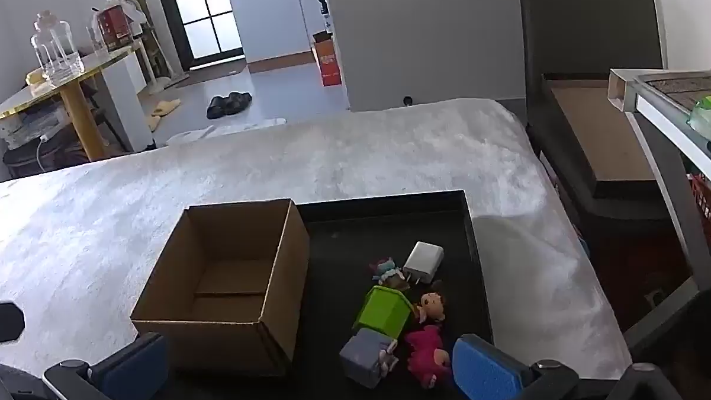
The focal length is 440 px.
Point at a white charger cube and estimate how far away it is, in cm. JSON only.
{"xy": [424, 262], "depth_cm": 49.3}
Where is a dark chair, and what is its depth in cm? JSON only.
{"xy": [588, 12], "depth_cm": 74.6}
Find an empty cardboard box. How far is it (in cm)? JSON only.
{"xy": [225, 296], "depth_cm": 53.3}
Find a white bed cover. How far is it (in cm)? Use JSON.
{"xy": [61, 218], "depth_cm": 86.2}
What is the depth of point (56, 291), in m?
0.644
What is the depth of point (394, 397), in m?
0.390
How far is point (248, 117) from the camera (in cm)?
225.5
